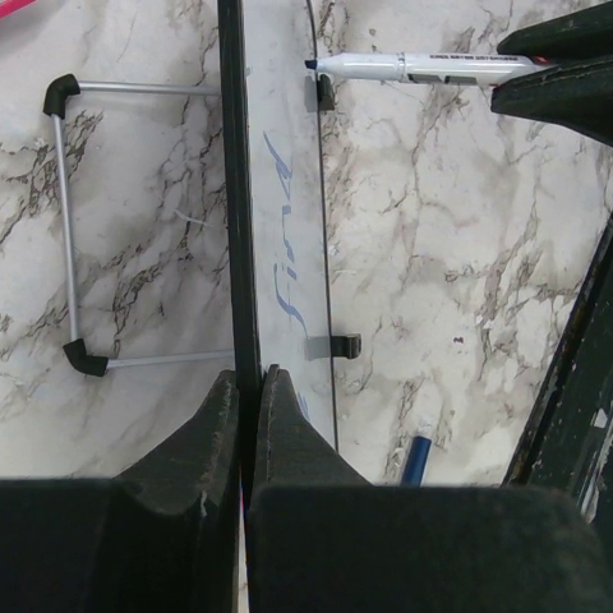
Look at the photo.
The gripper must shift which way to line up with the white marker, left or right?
Right!
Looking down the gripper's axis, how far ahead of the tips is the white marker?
Close to 10.1 centimeters.
